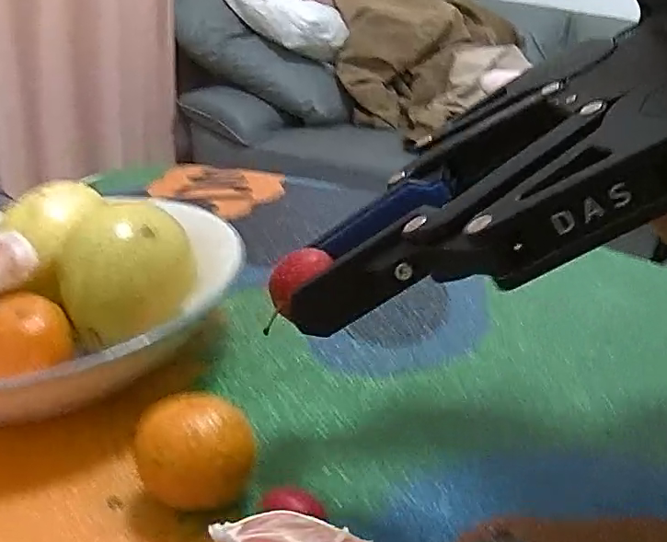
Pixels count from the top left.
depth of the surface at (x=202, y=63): 215.0 cm
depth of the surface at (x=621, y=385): 28.6 cm
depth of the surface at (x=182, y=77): 217.9 cm
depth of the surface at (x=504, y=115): 22.8 cm
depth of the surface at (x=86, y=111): 181.3 cm
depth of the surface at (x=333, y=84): 213.9 cm
